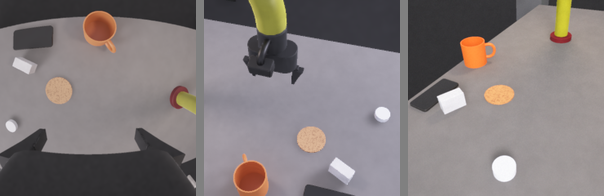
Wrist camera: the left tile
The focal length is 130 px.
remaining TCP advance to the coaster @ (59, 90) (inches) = 12
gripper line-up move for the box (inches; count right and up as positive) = (-8, +2)
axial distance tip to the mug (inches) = 12
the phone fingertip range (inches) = 15
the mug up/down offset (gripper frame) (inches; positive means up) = +6
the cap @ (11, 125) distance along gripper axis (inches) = 11
